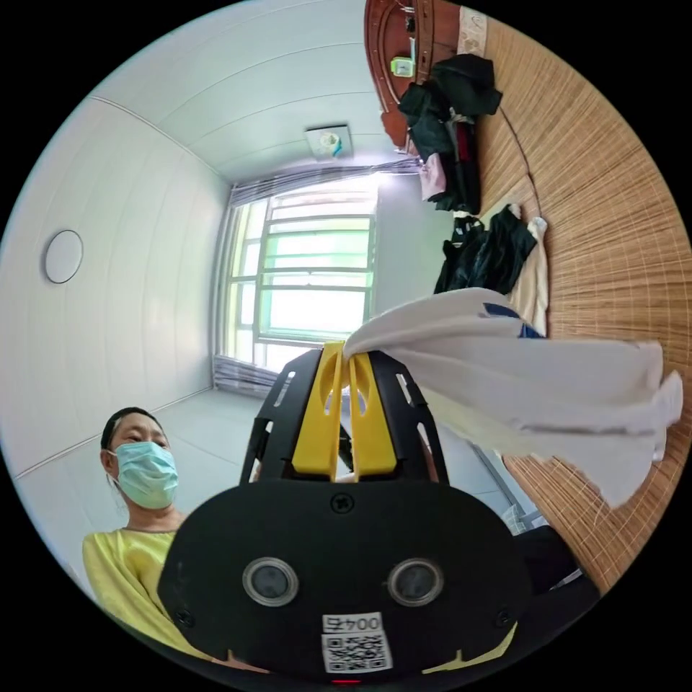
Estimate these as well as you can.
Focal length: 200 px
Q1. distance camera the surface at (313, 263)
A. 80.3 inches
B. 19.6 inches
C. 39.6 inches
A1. A. 80.3 inches

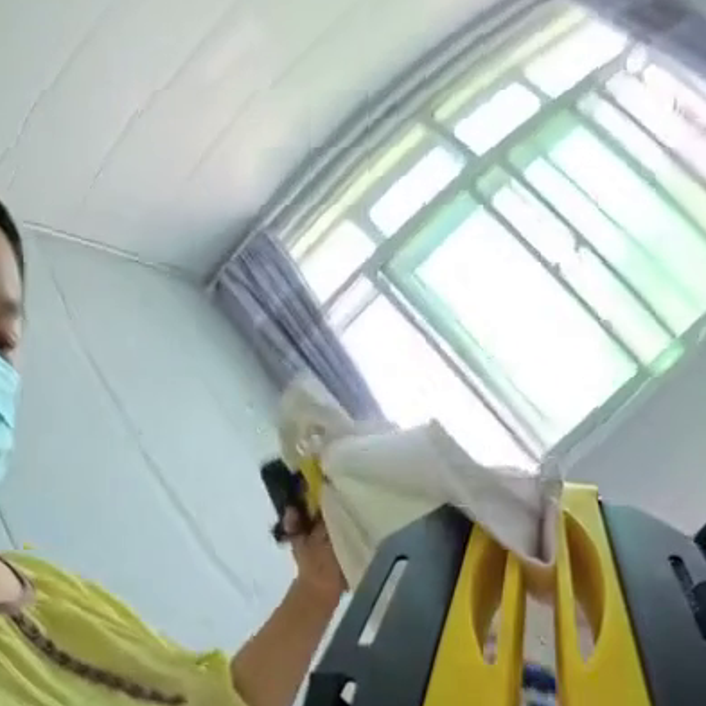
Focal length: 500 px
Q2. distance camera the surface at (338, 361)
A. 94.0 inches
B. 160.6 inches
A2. A. 94.0 inches

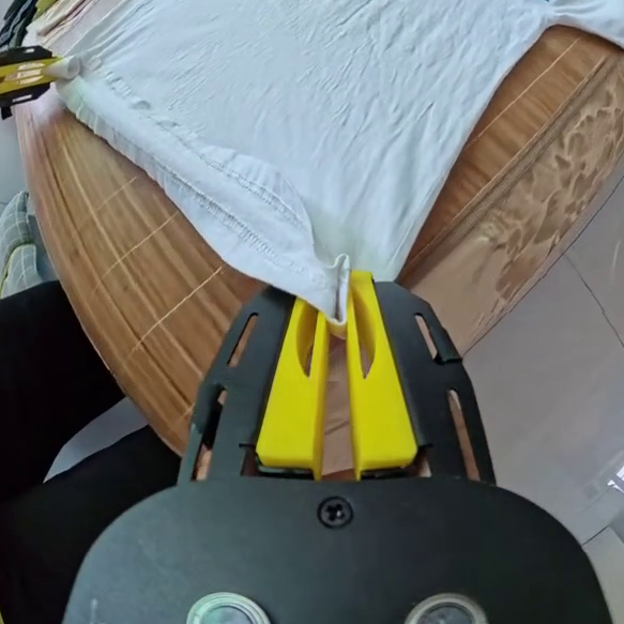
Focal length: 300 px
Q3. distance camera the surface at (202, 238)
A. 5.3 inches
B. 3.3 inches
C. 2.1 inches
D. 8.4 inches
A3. D. 8.4 inches

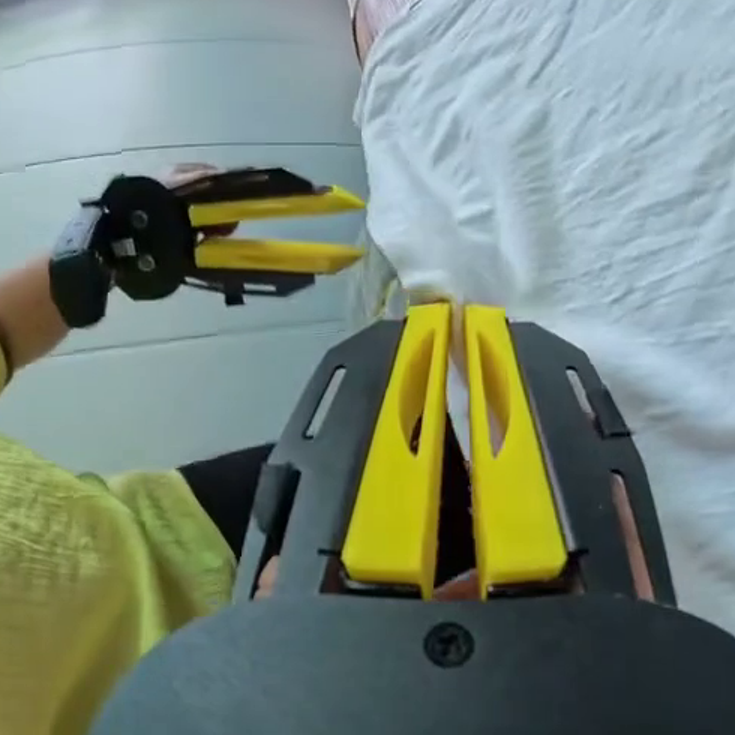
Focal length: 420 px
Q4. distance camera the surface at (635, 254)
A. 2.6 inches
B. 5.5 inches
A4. B. 5.5 inches

